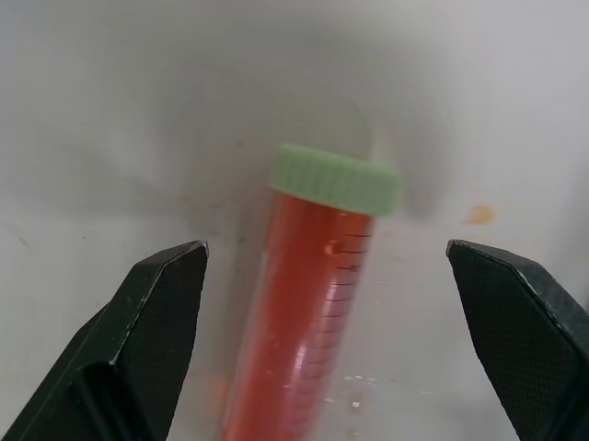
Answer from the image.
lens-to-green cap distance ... 9.3 cm
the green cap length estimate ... 3.4 cm
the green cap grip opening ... 1.3 cm
